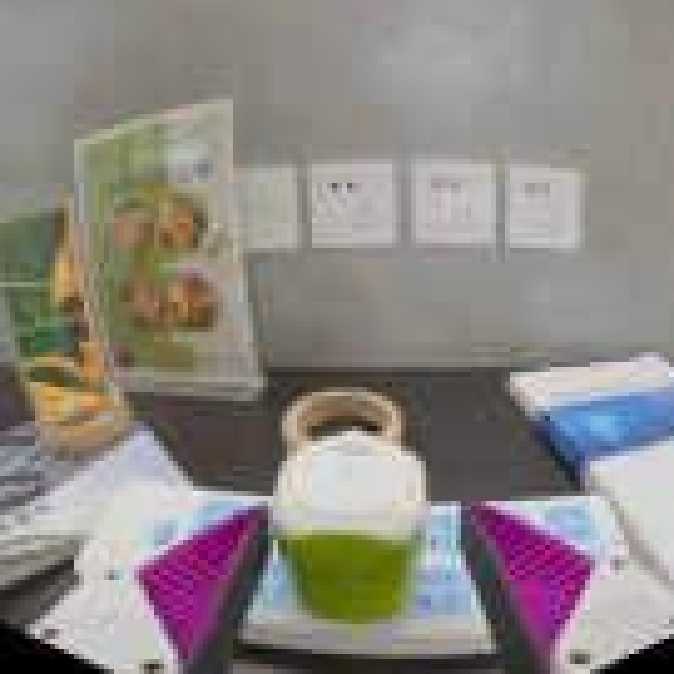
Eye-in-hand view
Does pixel x=37, y=220 sit beyond the 20 cm mark from the camera? Format: JSON
=> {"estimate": true}
Does pixel x=641, y=304 sit beyond the 22 cm mark from the camera? Format: JSON
=> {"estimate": true}
Does pixel x=225, y=403 sit beyond the 20 cm mark from the camera? Format: JSON
=> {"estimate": true}
